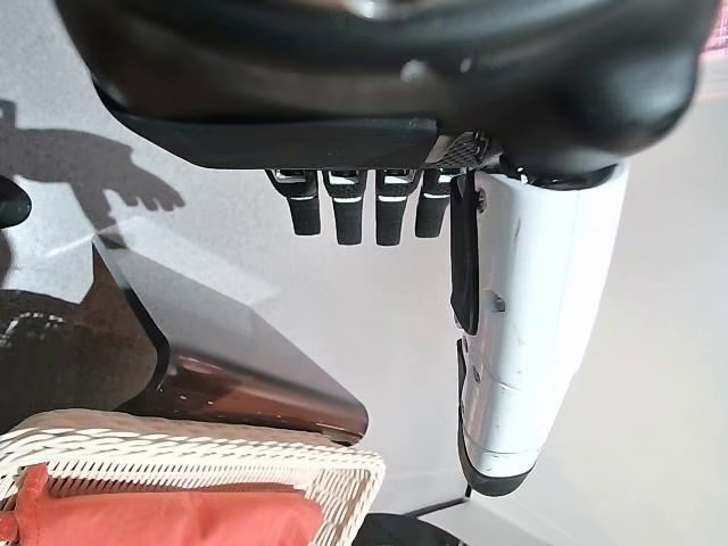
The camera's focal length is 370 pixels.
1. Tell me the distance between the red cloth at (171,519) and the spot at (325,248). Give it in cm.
59.6 cm
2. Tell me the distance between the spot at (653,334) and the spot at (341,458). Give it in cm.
135.6 cm
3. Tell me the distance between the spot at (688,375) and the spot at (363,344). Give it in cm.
108.3 cm
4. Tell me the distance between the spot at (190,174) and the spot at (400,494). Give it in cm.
115.1 cm
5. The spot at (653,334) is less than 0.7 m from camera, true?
No
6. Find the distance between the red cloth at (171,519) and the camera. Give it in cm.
26.3 cm
